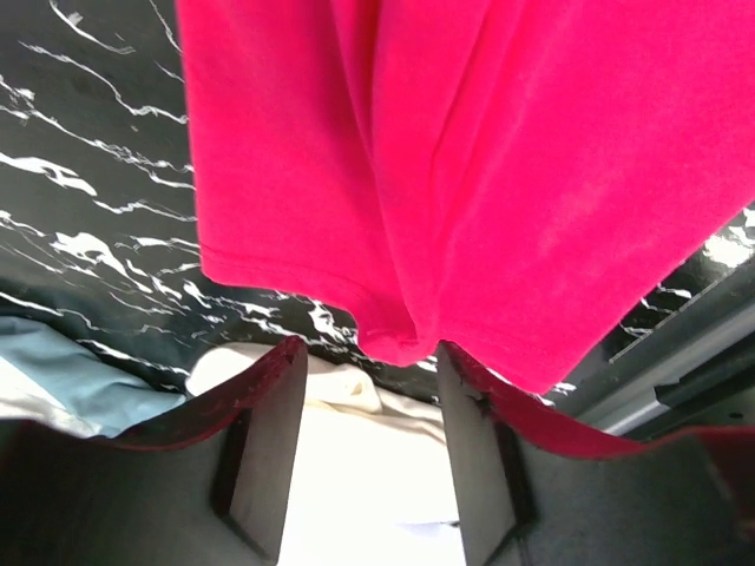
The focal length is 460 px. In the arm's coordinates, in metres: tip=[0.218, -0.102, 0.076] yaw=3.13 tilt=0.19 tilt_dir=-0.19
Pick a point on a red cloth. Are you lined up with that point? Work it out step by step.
Red cloth: at (478, 176)
Spot straight below the gripper: (404, 220)
Gap right in the image ≈ 0.026 m
Gap up in the image ≈ 0.030 m
Image right, in the arm's axes = (cos(yaw), sin(yaw)) = (cos(3.13), sin(3.13)) = (-1.000, 0.012)
Image up, in the arm's axes = (-sin(yaw), cos(yaw)) = (-0.012, -1.000)
Move = gap right × image right + gap up × image up = 0.026 × (-1.000, 0.012) + 0.030 × (-0.012, -1.000) = (-0.026, -0.030) m
New position = tip + move = (0.218, -0.102) + (-0.026, -0.030) = (0.192, -0.132) m
Distance to move = √((-0.026)² + (-0.030)²) = 0.040 m
Lined up (within 0.02 m)? 0.040 ≥ 0.02, so no
